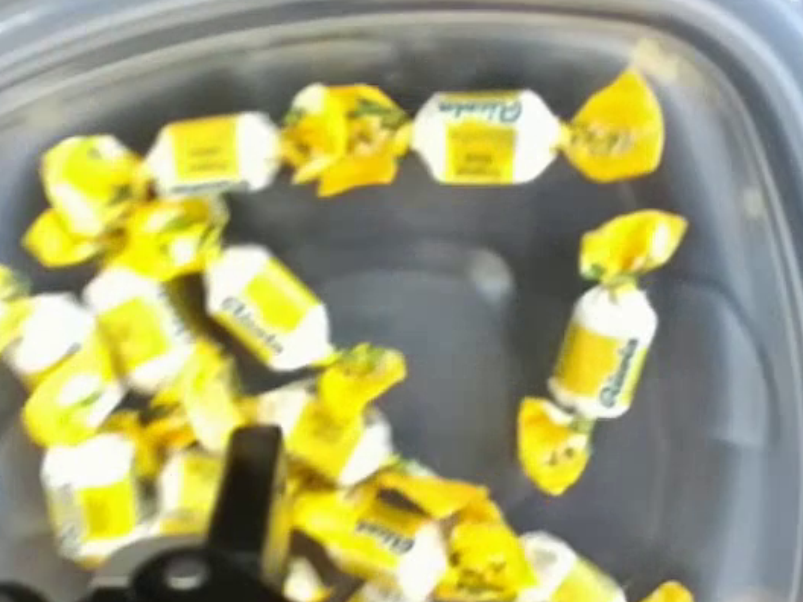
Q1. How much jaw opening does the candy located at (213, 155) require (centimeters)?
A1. 1.4 cm.

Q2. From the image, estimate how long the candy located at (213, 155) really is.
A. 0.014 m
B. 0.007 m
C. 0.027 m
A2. C

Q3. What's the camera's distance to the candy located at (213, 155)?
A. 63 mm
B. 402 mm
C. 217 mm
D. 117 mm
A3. C

